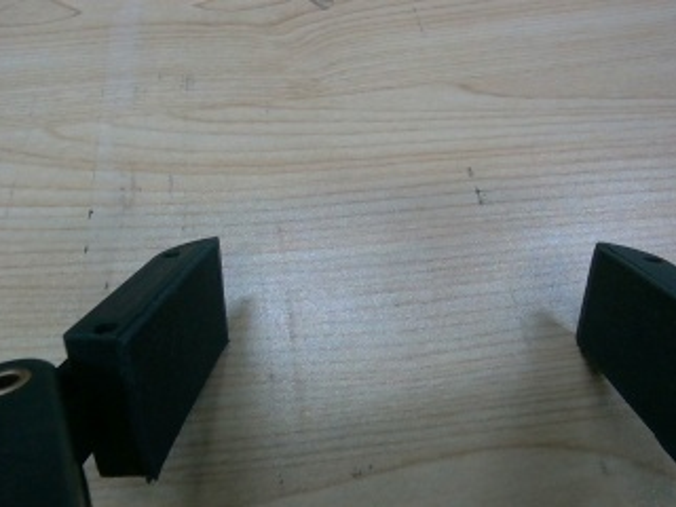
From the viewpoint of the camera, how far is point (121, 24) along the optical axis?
6.02 inches

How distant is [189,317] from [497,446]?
65mm

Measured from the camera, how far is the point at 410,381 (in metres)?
0.097

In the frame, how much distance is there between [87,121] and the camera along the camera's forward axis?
13.4 cm

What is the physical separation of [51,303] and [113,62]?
0.261ft

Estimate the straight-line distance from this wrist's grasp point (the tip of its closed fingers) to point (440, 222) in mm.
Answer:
17

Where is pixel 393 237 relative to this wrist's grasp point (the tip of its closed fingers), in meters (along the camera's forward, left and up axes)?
(0.001, 0.002, 0.010)

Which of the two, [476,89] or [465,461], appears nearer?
[465,461]

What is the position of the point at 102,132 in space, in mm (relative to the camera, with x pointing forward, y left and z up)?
(132, 67, 34)

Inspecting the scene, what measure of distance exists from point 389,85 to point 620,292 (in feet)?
0.290

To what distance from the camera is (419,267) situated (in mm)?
109

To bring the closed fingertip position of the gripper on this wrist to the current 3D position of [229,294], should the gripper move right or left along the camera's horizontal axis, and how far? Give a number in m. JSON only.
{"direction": "left", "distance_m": 0.041}

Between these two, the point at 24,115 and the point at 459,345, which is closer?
the point at 459,345

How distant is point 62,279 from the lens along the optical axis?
0.112 metres

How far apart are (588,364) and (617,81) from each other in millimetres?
90

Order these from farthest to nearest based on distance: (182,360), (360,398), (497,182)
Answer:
(497,182) → (360,398) → (182,360)

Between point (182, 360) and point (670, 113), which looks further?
point (670, 113)

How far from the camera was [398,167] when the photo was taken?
0.401ft

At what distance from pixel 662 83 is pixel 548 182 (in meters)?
0.055

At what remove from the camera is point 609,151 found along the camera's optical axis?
122 millimetres

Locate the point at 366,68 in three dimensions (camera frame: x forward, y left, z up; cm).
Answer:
(13.9, -0.9, 5.7)

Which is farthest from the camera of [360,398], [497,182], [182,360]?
[497,182]

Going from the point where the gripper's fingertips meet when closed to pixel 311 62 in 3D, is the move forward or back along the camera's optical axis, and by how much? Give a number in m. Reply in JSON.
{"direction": "forward", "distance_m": 0.030}

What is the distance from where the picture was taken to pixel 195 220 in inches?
4.63

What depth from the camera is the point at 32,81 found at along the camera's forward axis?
14.2 centimetres

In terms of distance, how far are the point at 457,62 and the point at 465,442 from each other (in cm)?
10.9

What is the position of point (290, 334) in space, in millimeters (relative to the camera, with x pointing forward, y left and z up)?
(103, 10, -18)
